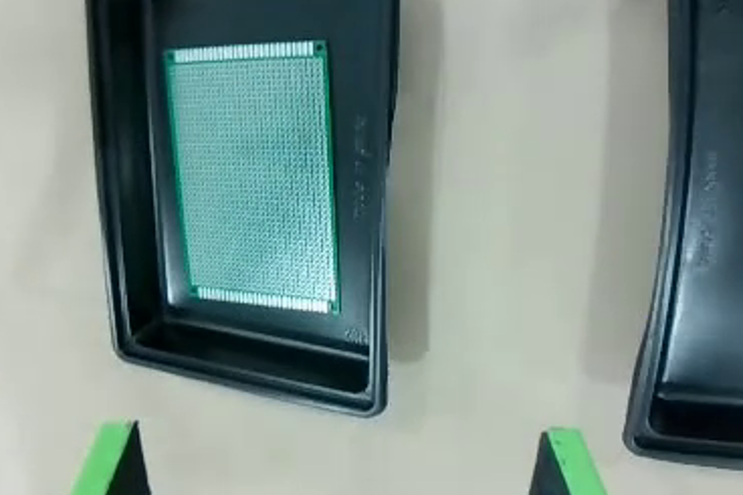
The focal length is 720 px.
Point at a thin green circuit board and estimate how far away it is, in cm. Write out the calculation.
Pixel: (245, 102)
Opposite edges: (245, 45), (261, 305)
Size in pixels = sqrt((261 - 245)^2 + (305 - 45)^2) = 260 px
Actual size ≈ 12.0 cm
Depth = focal length * actual size / size in pixels = 720 * 12.0 / 260 = 33.2 cm
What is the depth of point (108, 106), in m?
0.306
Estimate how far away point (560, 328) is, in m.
0.286
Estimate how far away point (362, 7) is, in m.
0.277
